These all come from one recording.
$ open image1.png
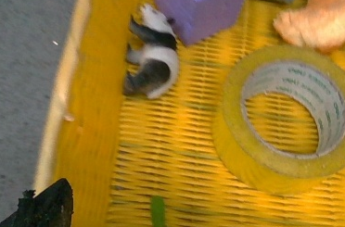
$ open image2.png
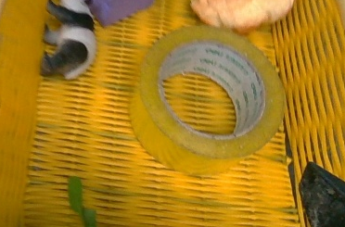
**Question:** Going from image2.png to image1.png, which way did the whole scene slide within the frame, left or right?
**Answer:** Right.

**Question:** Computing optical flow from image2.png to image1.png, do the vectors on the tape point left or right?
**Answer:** Right.

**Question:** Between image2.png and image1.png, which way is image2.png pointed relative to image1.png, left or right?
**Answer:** Right.

